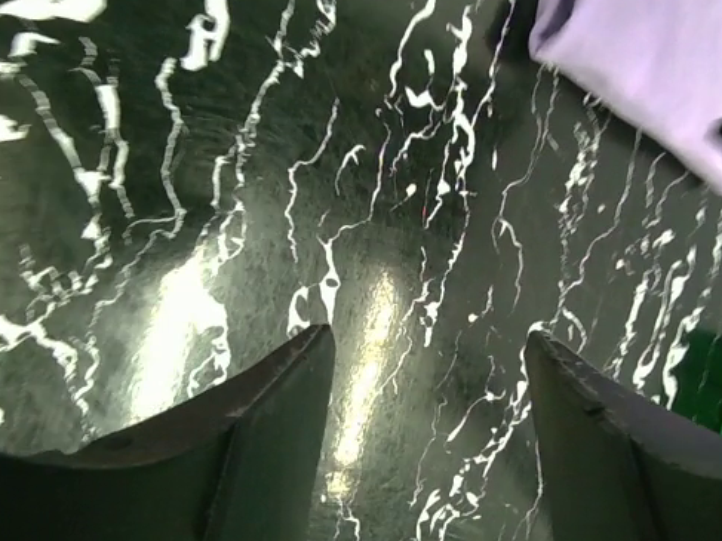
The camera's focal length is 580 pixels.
Q1. Sideways distance, fingertips to the cloth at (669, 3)?
A1. right: 14.4 centimeters

